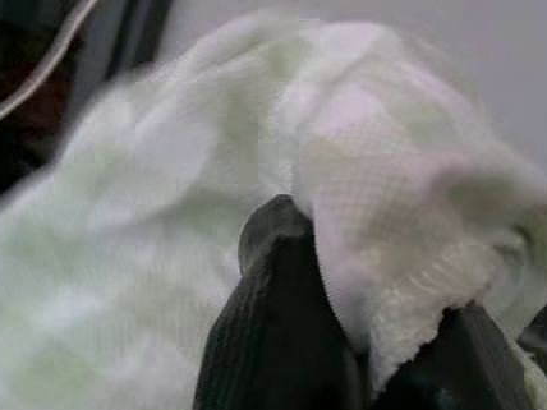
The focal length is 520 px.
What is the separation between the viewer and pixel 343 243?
0.204 ft

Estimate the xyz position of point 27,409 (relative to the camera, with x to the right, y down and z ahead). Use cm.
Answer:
(-5.2, 4.3, 11.4)

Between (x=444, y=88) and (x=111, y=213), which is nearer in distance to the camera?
(x=444, y=88)

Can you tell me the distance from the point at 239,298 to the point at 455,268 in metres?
0.03

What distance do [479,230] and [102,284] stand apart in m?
0.08

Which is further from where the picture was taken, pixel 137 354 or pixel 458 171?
pixel 137 354

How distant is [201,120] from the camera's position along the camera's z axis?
0.350 feet

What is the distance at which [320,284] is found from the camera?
64 millimetres

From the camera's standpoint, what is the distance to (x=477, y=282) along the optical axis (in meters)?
0.07

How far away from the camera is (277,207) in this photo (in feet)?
0.24

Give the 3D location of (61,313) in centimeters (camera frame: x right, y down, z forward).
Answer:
(-4.7, 2.4, 12.0)

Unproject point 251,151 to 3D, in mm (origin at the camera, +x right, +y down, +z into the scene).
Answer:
(-5, -11, 106)

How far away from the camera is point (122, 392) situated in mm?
99

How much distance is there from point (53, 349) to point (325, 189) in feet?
0.27

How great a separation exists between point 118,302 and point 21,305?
0.03m

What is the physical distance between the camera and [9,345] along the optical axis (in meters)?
0.12

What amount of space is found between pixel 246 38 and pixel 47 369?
8.4cm

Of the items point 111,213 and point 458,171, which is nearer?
point 458,171

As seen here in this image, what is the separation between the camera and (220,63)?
0.11 m

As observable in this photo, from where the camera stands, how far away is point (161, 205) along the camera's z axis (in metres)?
0.11

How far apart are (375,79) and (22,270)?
0.310ft
